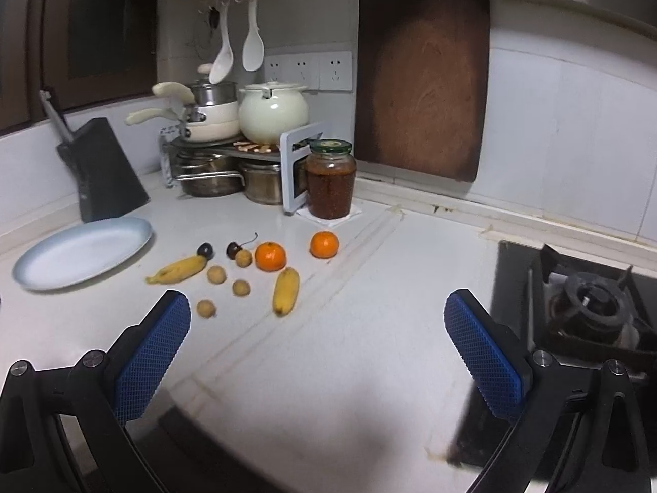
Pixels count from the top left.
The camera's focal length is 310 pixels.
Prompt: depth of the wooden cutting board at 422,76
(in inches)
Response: Its depth is about 21.2 inches.

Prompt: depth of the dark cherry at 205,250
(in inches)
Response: Its depth is about 18.8 inches.

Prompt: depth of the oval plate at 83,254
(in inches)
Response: Its depth is about 18.3 inches.

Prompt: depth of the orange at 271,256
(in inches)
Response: Its depth is about 17.8 inches.

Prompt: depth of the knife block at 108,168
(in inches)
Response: Its depth is about 22.8 inches.

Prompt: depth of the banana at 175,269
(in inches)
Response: Its depth is about 16.6 inches.

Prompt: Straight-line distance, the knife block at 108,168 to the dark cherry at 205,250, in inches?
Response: approx 13.2 inches

